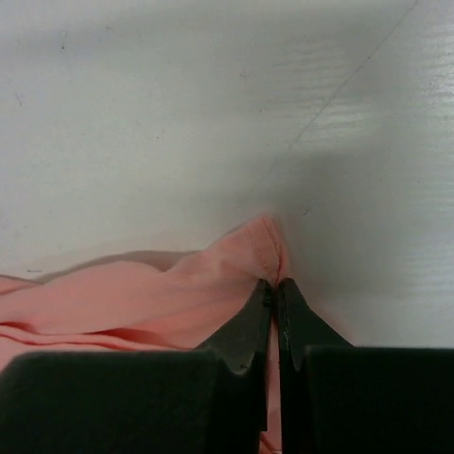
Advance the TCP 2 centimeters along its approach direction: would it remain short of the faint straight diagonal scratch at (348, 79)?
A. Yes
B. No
A
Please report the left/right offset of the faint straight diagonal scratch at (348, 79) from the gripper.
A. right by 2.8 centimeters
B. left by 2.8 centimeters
A
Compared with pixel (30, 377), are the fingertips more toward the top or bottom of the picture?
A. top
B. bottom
A
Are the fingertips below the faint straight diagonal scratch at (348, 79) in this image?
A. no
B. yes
B
